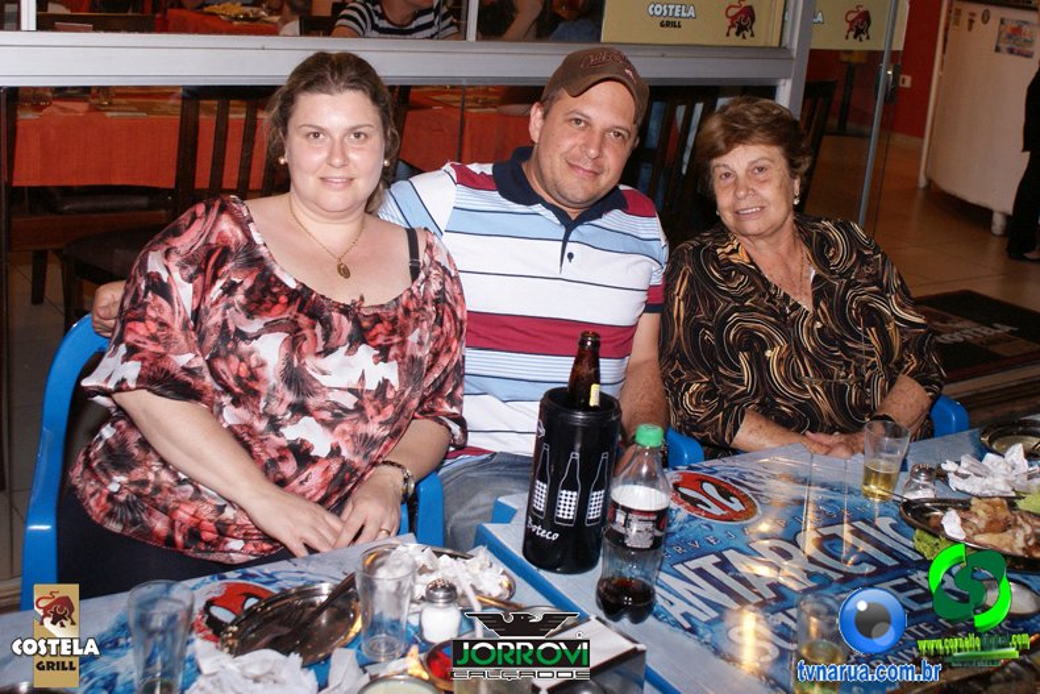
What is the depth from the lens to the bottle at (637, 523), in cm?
134.8
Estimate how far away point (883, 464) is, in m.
1.722
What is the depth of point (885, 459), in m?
1.722
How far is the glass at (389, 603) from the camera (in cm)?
130.0
